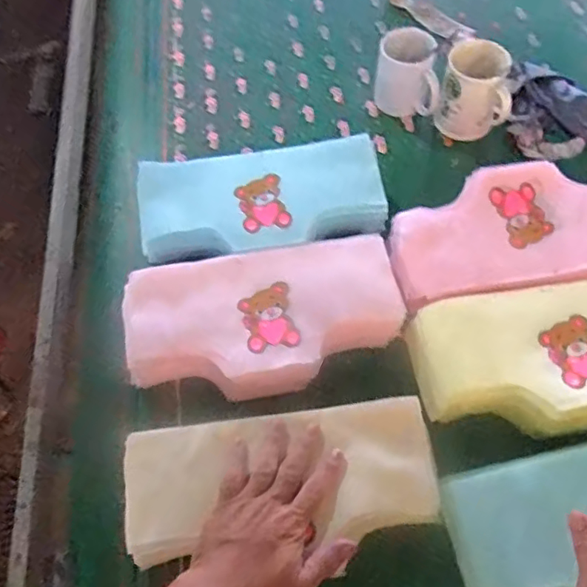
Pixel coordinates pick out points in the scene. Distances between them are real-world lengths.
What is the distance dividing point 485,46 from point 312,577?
741 mm

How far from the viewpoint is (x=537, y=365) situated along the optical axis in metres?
0.599

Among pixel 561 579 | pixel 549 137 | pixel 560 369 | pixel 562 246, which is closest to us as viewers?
pixel 561 579

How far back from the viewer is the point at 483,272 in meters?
0.680

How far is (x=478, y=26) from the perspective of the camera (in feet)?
3.389

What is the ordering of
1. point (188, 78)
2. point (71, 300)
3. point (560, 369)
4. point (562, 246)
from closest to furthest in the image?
1. point (560, 369)
2. point (562, 246)
3. point (71, 300)
4. point (188, 78)

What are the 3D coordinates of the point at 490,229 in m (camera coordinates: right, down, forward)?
(0.245, -0.078, 0.704)

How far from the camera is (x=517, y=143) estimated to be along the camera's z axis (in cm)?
87.2

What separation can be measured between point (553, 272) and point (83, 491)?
1.981ft

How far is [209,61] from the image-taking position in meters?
1.006

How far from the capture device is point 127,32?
41.22 inches

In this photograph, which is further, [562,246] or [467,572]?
[562,246]

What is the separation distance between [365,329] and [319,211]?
0.169 m

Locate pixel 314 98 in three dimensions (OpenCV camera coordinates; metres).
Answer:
(0.035, -0.315, 0.939)

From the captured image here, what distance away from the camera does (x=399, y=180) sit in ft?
2.815

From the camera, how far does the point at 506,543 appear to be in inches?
20.85

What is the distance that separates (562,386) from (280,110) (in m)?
0.610

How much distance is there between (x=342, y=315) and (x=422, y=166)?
336 mm

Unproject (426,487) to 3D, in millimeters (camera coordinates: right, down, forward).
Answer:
(132, 194, 552)

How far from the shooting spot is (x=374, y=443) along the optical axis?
0.566 m

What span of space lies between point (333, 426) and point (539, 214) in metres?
0.380

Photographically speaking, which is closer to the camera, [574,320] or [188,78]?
[574,320]

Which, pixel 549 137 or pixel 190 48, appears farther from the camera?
pixel 190 48
